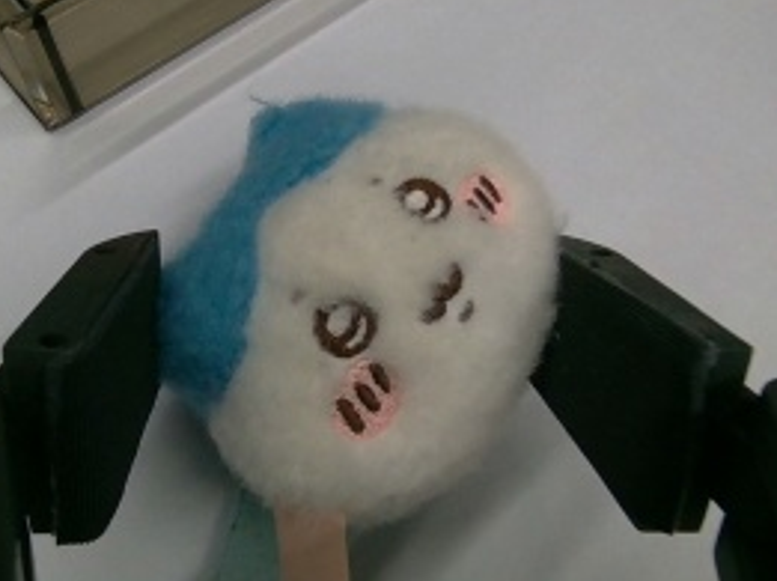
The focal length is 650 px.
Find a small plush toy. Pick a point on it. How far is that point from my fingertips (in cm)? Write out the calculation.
Where the fingertips would meet: pixel (358, 317), depth ≈ 11.4 cm
Small plush toy: pixel (361, 278), depth ≈ 7.9 cm
Ahead = object depth - fingertip depth = 7.9 - 11.4 = -3.5 cm
Right of the fingertips ≈ -0.3 cm
Down from the fingertips ≈ -0.7 cm
Straight-line distance = √(ahead² + right² + down²) = √((-3.5)² + (-0.3)² + (-0.7)²) = 3.6 cm
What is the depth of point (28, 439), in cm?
6.9
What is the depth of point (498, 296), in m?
0.081
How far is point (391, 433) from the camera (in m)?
0.077
